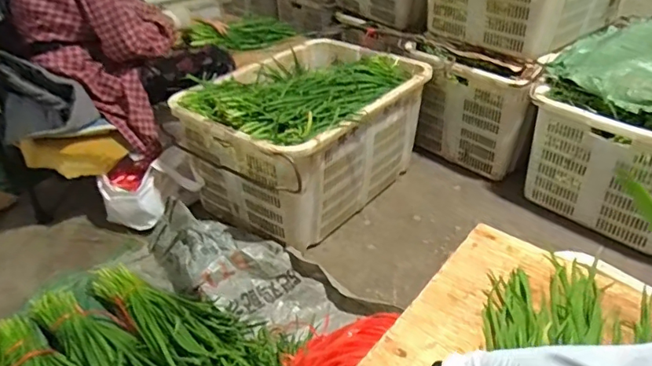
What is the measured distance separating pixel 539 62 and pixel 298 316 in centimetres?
95.5

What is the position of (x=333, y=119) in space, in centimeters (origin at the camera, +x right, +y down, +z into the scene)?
(1.8, -15.1, 121.5)

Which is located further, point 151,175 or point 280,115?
point 151,175

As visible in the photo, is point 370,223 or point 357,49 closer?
point 370,223

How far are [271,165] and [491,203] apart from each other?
77.2 centimetres

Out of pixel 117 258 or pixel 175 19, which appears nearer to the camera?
pixel 117 258

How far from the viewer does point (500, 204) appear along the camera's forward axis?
1593mm

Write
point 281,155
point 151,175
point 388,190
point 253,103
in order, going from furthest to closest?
point 388,190 → point 151,175 → point 253,103 → point 281,155

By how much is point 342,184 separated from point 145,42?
0.679m

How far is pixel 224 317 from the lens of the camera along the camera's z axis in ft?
3.525

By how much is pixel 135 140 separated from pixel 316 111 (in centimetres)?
53.0

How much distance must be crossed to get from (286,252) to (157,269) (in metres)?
0.333

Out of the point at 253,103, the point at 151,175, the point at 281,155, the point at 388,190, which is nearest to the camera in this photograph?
the point at 281,155

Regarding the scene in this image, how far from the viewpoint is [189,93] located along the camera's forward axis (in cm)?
135.1

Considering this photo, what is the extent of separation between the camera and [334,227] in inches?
55.56

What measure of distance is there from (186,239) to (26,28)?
732 mm

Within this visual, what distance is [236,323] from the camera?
1067 mm

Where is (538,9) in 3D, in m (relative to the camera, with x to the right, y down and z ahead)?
(0.572, -0.468, 1.370)

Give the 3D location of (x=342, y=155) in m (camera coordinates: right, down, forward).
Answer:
(0.043, -0.070, 1.285)

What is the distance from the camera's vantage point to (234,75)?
149.4 cm

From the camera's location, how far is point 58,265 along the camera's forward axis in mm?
1299

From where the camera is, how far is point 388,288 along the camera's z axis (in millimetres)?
1271

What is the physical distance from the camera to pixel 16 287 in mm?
1283
